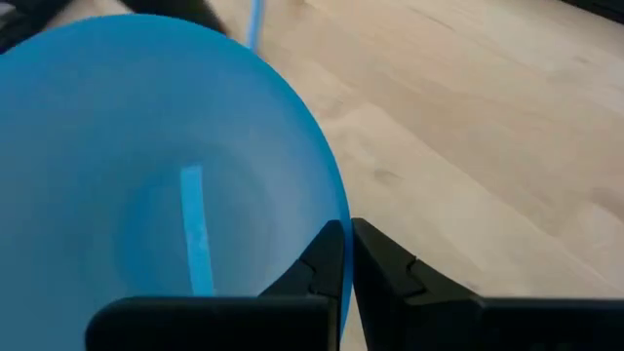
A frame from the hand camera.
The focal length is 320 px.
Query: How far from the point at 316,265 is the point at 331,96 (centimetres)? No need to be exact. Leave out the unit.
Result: 24
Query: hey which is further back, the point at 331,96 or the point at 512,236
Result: point at 331,96
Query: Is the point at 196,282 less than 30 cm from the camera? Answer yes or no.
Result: Yes
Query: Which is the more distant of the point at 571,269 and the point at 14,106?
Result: point at 571,269
